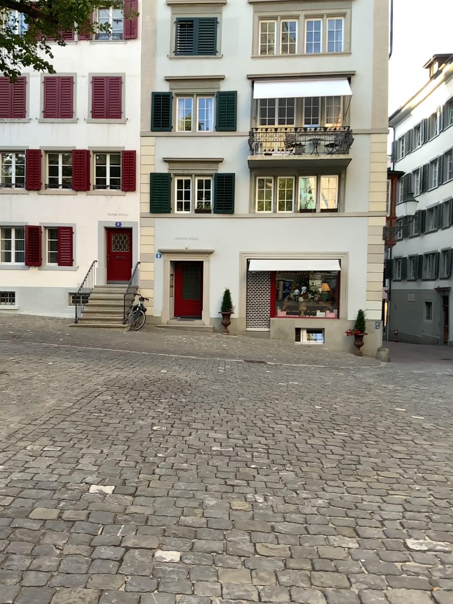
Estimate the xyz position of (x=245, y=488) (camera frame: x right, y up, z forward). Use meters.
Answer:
(0.13, -1.29, 3.36)

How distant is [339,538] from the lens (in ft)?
9.02

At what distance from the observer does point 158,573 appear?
90.1 inches

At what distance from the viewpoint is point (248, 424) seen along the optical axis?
4957mm

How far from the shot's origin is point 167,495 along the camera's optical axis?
317cm

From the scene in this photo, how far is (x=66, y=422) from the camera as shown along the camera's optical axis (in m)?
4.50

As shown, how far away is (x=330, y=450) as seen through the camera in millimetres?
4348

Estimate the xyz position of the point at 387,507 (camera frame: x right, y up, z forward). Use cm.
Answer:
(103, -135, 321)

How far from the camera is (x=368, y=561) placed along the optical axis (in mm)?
2527

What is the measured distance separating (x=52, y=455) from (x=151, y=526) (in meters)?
1.31

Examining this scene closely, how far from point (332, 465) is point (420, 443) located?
1.24 m

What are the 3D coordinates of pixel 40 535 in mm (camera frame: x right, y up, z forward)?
(-954, -1235, 2586)

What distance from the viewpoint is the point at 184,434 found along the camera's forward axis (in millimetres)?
4500

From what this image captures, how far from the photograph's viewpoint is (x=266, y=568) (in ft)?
7.77
